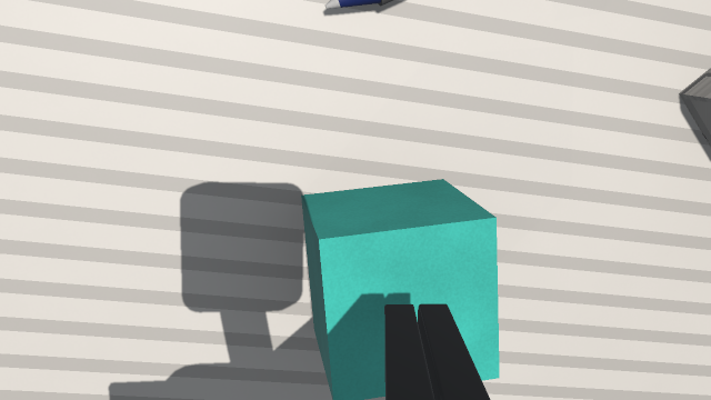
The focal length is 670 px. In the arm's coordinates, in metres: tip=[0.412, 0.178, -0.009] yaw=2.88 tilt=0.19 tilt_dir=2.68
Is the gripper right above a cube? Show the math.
Cube: pixel (397, 266)
Spot straight below the gripper: (384, 280)
Gap right in the image ≈ 0.003 m
Gap up in the image ≈ 0.004 m
Image right, in the arm's axes = (cos(yaw), sin(yaw)) = (cos(2.88), sin(2.88)) = (-0.966, 0.259)
Image up, in the arm's axes = (-sin(yaw), cos(yaw)) = (-0.259, -0.966)
Move = gap right · image right + gap up · image up = 0.003 · (-0.966, 0.259) + 0.004 · (-0.259, -0.966) = (-0.004, -0.003) m
New position = tip + move = (0.412, 0.178) + (-0.004, -0.003) = (0.408, 0.175) m
Distance to move = √((-0.004)² + (-0.003)²) = 0.005 m
Lined up (within 0.02 m)? 0.005 < 0.02, so yes
